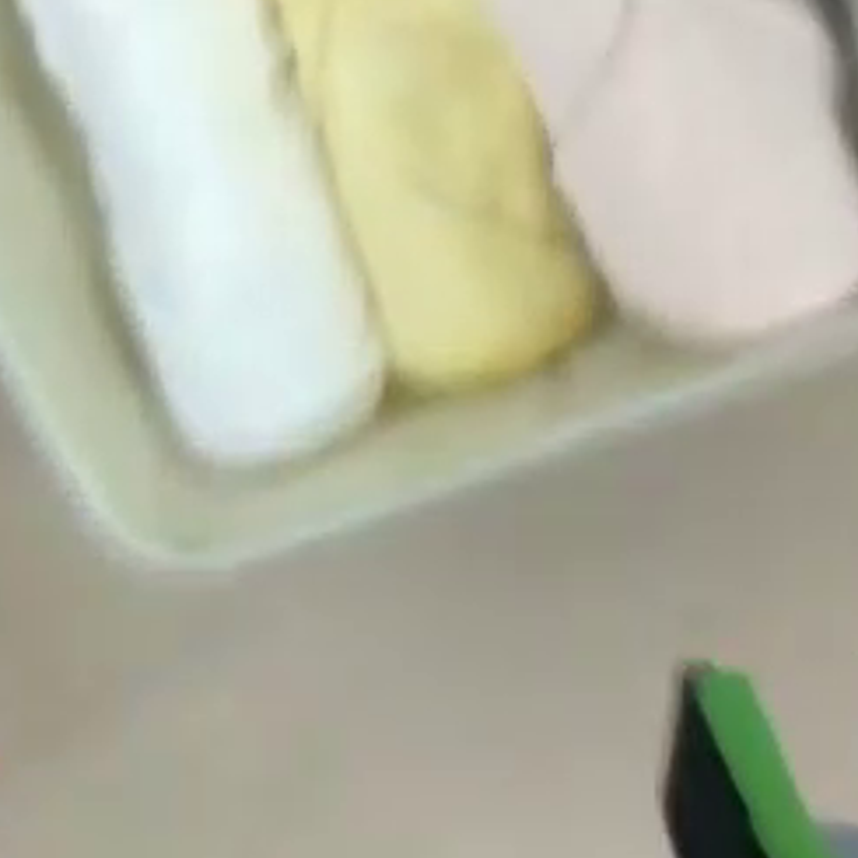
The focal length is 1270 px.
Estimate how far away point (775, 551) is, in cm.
51.4
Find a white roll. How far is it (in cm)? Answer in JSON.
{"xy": [194, 208], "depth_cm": 41.1}
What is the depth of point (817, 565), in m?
0.515
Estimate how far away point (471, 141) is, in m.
0.394
